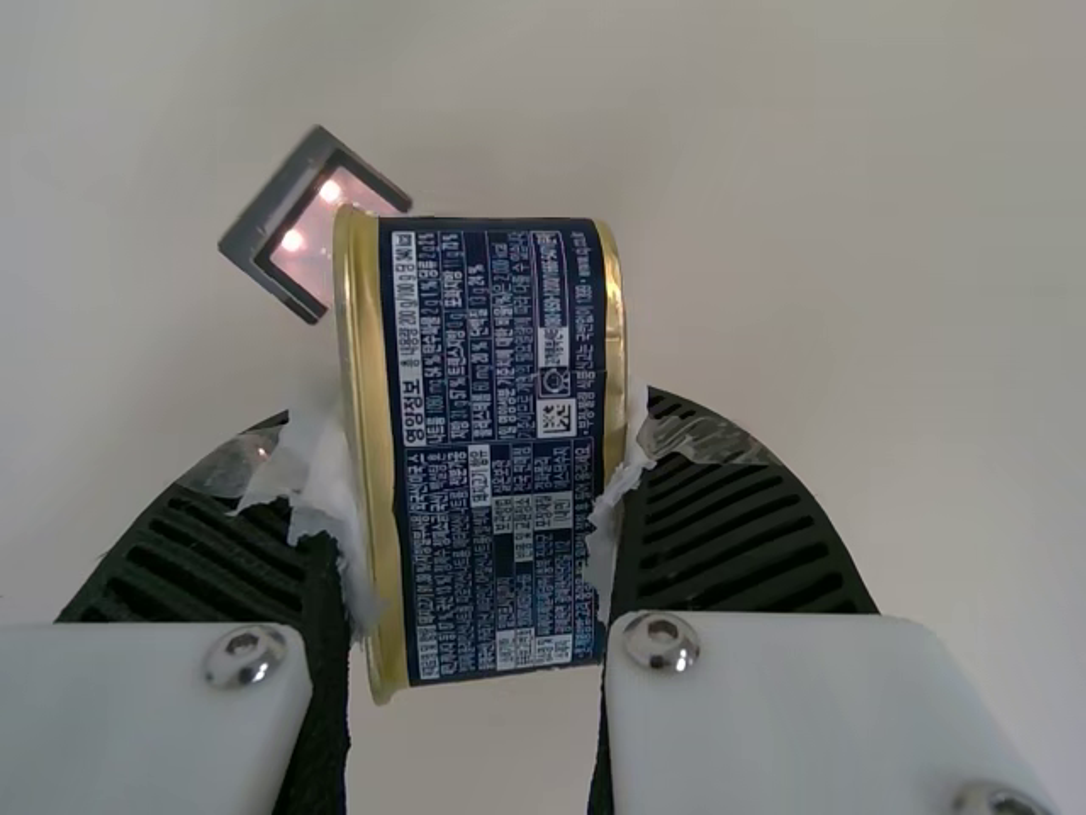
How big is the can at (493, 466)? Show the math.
Physical size ≈ 7.9 cm
Endpoints: (472, 220), (511, 673)
Size in pixels = √((511 - 472)² + (673 - 220)²) = 455 px
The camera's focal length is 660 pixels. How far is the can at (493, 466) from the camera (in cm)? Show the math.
Distance from the camera = focal length · physical size / size in pixels = 660 · 7.9 / 455 = 11.5 cm
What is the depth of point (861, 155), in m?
0.251
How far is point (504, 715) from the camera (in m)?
0.243
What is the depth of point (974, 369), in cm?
24.6
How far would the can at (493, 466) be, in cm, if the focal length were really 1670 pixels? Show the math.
Distance from the camera = focal length · physical size / size in pixels = 1670 · 7.9 / 455 = 29.0 cm
